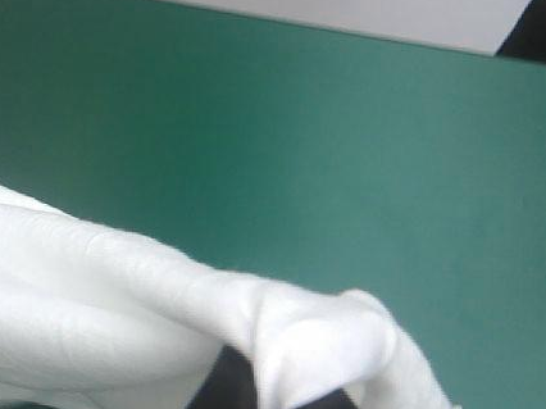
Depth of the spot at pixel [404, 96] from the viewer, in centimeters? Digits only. 54.4
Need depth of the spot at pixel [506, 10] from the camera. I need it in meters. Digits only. 1.566
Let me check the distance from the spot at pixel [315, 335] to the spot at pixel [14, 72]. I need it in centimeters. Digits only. 55.0
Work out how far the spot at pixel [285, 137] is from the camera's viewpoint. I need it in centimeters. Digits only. 53.7
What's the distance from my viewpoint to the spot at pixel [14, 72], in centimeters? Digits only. 57.9
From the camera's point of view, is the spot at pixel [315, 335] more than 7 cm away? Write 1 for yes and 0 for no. 1
